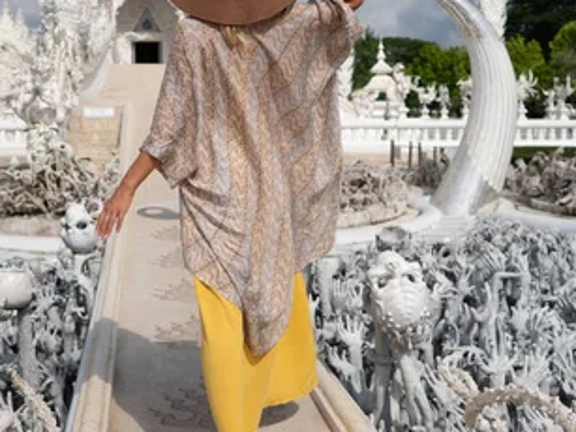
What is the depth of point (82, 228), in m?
4.84
